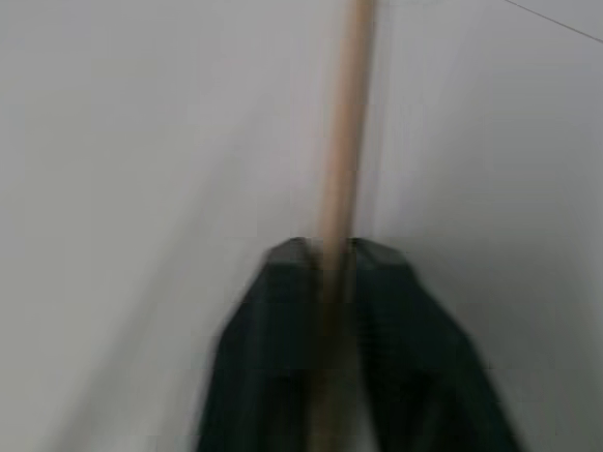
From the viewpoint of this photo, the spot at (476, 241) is 10 centimeters away.
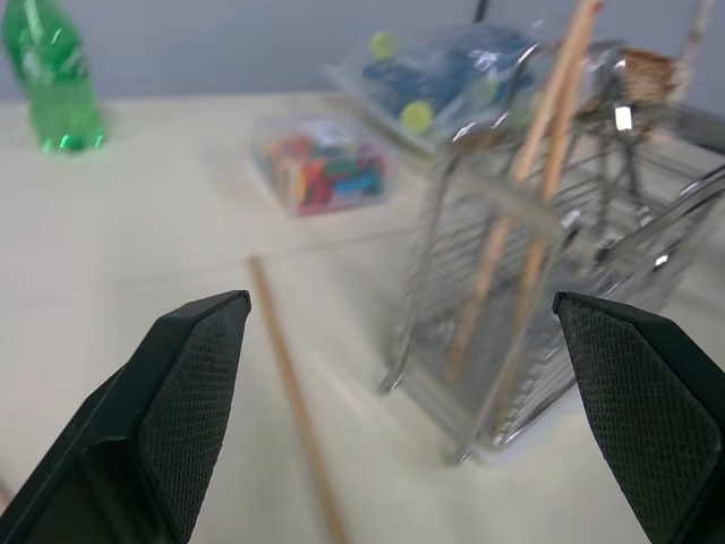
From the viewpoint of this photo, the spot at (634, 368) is 7 centimeters away.
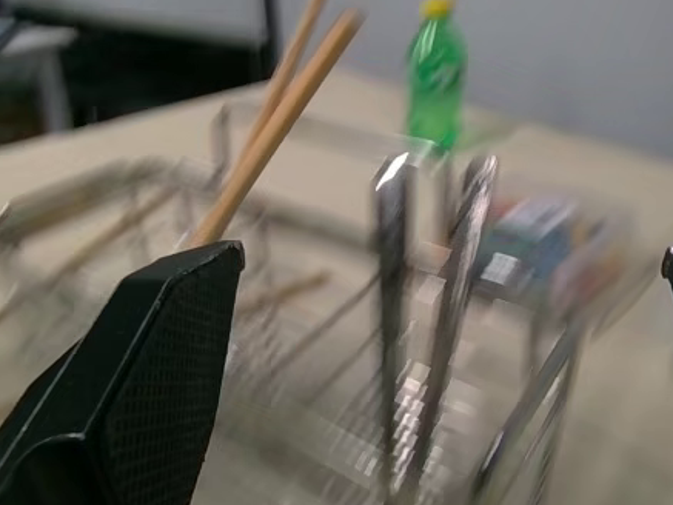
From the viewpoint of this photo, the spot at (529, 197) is 54 centimeters away.
